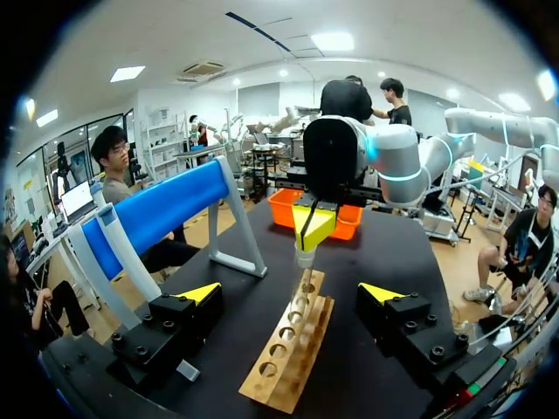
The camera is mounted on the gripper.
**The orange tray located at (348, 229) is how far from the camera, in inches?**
20.5

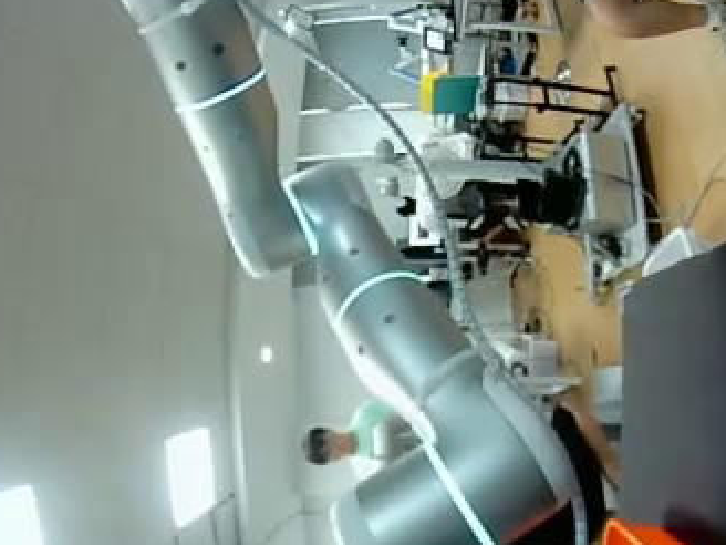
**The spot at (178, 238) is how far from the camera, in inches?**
121.9

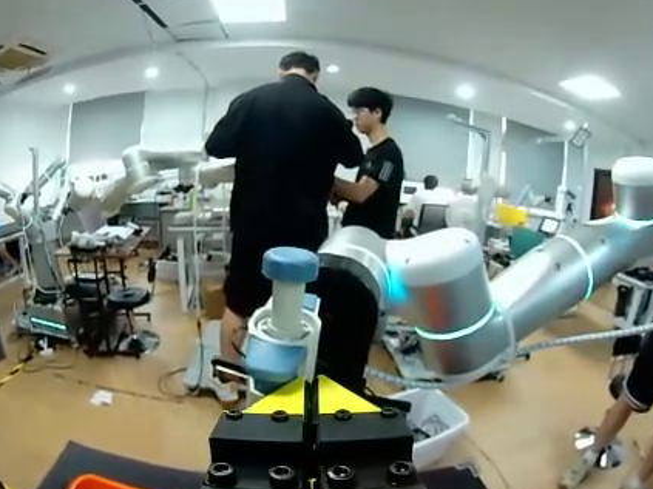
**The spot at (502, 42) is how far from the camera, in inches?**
91.8

